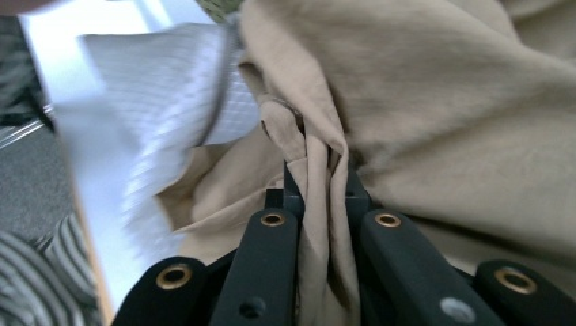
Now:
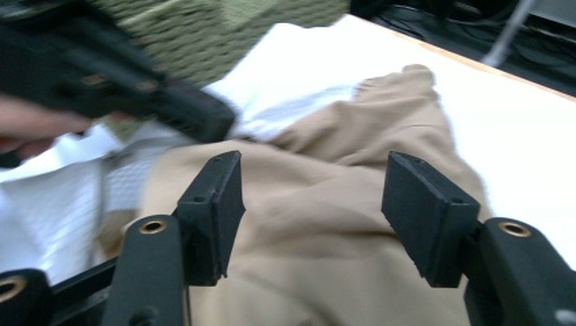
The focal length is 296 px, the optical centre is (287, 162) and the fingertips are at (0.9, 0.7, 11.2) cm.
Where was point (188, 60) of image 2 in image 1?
out of view
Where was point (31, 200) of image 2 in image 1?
[125, 68]
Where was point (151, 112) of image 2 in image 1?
out of view
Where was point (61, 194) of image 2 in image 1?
[169, 69]
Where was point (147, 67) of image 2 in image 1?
out of view
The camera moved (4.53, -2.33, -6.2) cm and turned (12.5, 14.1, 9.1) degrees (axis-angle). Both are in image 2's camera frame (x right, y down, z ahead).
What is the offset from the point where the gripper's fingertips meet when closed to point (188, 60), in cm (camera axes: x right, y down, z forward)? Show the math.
In image 1: out of view, so can't triangulate
Depth ≈ 30.2 cm
Right of the camera = (x - centre x) * depth / focal length = (188 - 287) * 30.2 / 296 = -10.1 cm
Down from the camera = (y - centre y) * depth / focal length = (60 - 162) * 30.2 / 296 = -10.4 cm
From the fingertips = (right, down, depth) - fingertips = (-10.1, -10.4, 30.2) - (0.9, 0.7, 11.2) = (-11.0, -11.1, 19.0) cm
If I closed now, would that point be between the fingertips? no
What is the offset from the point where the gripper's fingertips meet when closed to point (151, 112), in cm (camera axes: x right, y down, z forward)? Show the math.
In image 1: out of view, so can't triangulate
Depth ≈ 14.3 cm
Right of the camera = (x - centre x) * depth / focal length = (151 - 287) * 14.3 / 296 = -6.6 cm
Down from the camera = (y - centre y) * depth / focal length = (112 - 162) * 14.3 / 296 = -2.4 cm
From the fingertips = (right, down, depth) - fingertips = (-6.6, -2.4, 14.3) - (0.9, 0.7, 11.2) = (-7.5, -3.1, 3.1) cm
If I closed now, would that point be between the fingertips? no
